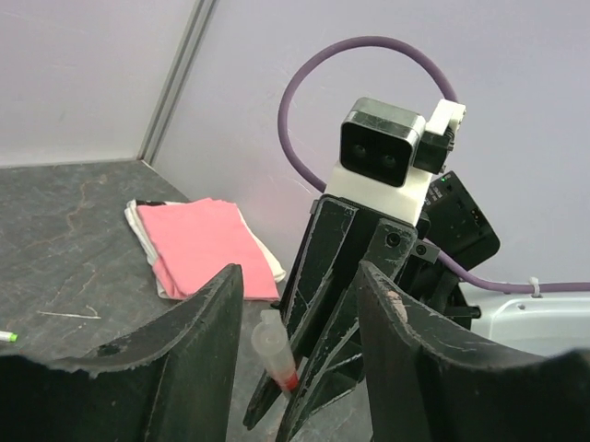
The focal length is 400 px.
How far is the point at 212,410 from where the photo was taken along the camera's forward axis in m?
0.09

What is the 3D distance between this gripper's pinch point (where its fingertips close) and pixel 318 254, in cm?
7.1

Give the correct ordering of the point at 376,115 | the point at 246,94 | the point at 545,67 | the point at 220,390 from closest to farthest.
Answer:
the point at 220,390 < the point at 376,115 < the point at 545,67 < the point at 246,94

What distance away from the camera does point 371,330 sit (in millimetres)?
111

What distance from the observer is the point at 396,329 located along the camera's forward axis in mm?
85

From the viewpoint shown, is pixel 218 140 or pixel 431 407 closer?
pixel 431 407

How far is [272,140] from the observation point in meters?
0.79

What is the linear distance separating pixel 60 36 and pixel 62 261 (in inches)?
14.02

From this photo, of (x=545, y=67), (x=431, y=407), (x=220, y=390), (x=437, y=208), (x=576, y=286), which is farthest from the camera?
(x=545, y=67)

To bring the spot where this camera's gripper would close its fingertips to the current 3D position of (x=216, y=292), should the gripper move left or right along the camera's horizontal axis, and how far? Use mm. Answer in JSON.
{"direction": "left", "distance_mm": 23}

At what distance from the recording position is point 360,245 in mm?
222

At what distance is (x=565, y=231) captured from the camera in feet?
1.93

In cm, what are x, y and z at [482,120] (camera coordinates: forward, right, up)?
(61.3, 29.3, 15.8)

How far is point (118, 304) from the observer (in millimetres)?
543

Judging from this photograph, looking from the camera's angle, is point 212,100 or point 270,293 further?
point 212,100

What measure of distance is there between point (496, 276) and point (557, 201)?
14.9 centimetres

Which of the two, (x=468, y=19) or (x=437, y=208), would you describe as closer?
(x=437, y=208)

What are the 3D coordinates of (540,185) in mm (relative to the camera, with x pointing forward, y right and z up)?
(592, 373, 54)

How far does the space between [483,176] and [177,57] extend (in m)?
0.64

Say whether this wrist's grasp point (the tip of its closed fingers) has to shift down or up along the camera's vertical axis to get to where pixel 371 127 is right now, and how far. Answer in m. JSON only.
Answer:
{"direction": "up", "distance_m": 0.070}

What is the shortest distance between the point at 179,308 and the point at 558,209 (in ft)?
2.13

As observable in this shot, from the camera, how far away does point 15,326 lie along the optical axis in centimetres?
44.9

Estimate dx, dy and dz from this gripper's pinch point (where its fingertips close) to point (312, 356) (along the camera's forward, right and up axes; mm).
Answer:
(40, 7, -46)

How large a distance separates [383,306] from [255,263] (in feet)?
2.09

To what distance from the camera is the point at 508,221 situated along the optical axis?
62.3cm

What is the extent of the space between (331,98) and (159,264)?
0.41 metres

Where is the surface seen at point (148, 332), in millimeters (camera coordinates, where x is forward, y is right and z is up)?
(85, -31, -24)
